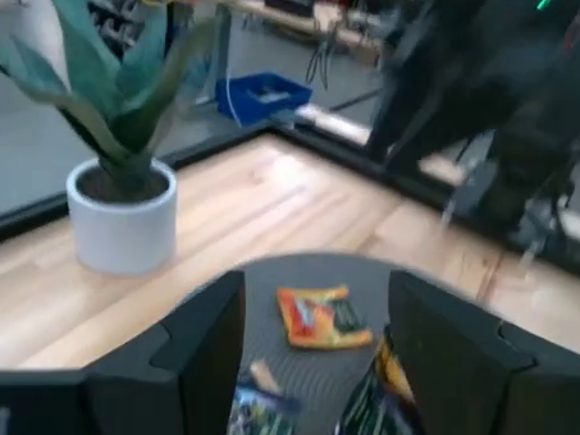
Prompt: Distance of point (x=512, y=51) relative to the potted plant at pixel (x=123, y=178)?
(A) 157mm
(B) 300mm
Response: B

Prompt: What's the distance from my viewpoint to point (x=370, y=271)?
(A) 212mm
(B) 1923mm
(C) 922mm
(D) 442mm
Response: D

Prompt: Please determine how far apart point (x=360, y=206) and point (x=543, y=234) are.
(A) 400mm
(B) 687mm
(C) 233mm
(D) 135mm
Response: C

